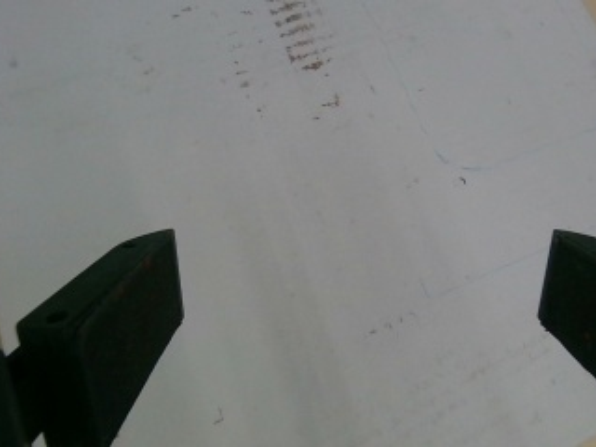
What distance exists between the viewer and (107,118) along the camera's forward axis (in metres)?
0.282

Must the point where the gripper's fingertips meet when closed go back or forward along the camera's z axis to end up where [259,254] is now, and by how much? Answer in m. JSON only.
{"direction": "forward", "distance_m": 0.156}

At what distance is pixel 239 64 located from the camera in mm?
306

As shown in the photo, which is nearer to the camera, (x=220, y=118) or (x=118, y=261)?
(x=118, y=261)

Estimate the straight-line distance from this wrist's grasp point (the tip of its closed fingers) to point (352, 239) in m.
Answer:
0.168

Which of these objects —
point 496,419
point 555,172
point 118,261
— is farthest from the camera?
point 555,172

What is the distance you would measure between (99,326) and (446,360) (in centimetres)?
24.7

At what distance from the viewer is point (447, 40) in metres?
0.338

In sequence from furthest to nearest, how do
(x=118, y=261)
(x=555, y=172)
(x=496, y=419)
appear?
(x=555, y=172) > (x=496, y=419) > (x=118, y=261)

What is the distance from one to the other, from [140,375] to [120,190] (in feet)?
0.704

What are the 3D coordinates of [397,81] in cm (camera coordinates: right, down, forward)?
(8.0, -11.4, 31.9)

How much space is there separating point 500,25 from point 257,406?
1.209 feet

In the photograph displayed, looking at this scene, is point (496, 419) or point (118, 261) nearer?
point (118, 261)

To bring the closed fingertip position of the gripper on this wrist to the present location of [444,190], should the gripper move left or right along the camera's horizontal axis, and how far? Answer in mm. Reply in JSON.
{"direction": "right", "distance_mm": 94}

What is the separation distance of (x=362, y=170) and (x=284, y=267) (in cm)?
9.1

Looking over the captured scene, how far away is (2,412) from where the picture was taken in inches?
2.04

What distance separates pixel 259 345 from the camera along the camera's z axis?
0.252 m

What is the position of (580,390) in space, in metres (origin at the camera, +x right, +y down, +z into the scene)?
(0.195, 0.115, 0.266)

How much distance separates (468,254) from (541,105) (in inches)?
6.14

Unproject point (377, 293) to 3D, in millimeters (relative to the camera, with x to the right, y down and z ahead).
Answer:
(53, 47, 270)

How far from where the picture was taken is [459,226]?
0.291m

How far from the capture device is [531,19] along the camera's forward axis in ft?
1.172

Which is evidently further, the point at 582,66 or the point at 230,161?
the point at 582,66

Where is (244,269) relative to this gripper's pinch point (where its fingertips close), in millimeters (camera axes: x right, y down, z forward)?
(-49, 23, 152)

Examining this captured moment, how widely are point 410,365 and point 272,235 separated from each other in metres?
0.124

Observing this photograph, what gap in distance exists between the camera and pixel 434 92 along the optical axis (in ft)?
1.053

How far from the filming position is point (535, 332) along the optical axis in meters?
0.275
